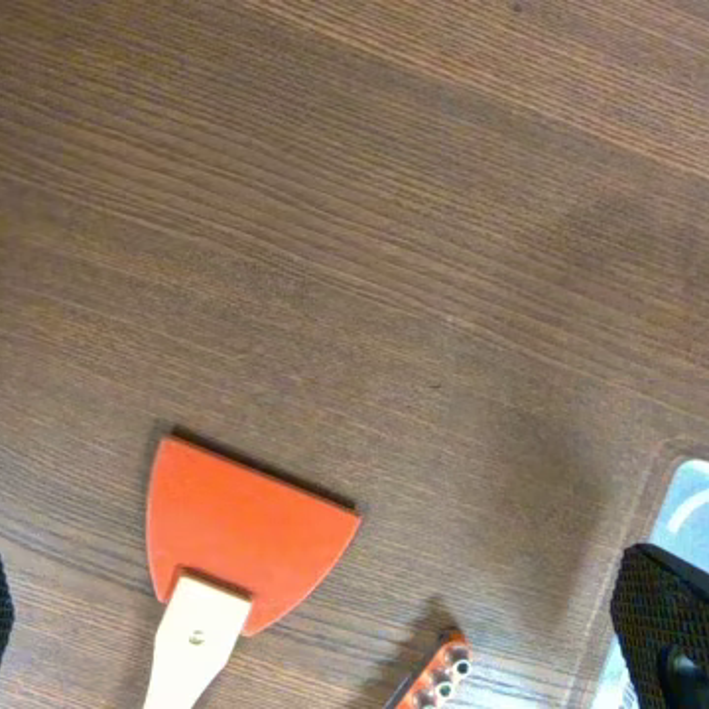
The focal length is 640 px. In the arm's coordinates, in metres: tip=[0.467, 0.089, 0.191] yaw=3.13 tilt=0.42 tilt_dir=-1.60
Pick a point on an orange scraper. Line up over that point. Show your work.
Orange scraper: pixel (251, 538)
Where the gripper would land: (311, 413)
Gap right in the image ~ -0.026 m
Gap up in the image ~ -0.056 m
Image right, in the arm's axes = (cos(yaw), sin(yaw)) = (cos(3.13), sin(3.13)) = (-1.000, 0.012)
Image up, in the arm's axes = (-sin(yaw), cos(yaw)) = (-0.012, -1.000)
Move = gap right * image right + gap up * image up = -0.026 * (-1.000, 0.012) + (-0.056) * (-0.012, -1.000) = (0.027, 0.056) m
New position = tip + move = (0.467, 0.089) + (0.027, 0.056) = (0.494, 0.145) m
Length of the move = sqrt(0.027**2 + 0.056**2) = 0.062 m
Lined up to begin with (within 0.02 m)? 0.062 >= 0.02, so no
